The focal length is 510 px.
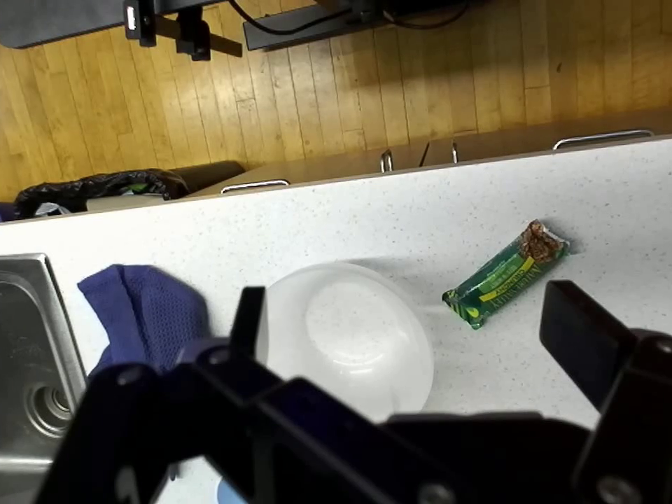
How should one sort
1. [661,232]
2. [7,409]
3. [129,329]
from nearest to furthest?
1. [661,232]
2. [129,329]
3. [7,409]

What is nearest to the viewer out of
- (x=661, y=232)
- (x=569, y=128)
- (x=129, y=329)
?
(x=661, y=232)

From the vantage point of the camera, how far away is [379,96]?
4.890ft

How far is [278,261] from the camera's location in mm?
606

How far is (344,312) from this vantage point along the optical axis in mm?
591

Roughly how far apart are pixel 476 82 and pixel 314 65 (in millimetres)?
458

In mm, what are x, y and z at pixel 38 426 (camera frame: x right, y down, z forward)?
(-485, 285, 811)

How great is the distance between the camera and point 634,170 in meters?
0.52

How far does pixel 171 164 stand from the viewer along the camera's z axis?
1655 millimetres

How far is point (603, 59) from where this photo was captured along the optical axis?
139.0cm

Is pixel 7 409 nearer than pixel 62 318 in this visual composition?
No

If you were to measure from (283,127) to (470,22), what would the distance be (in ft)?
1.94

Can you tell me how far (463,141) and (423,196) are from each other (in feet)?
2.98

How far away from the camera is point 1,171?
1.78 metres

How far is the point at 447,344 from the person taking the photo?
0.60m

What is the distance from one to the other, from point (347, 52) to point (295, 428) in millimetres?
1508

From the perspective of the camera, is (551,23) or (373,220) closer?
(373,220)

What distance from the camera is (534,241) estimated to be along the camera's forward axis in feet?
1.77

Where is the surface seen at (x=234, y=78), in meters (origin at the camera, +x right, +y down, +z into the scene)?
(-0.307, -0.524, 1.540)

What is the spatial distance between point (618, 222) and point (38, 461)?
0.91 metres

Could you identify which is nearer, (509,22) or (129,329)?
(129,329)

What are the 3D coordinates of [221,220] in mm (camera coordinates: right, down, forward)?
(-137, -38, 605)

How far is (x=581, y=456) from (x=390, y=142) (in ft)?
4.88
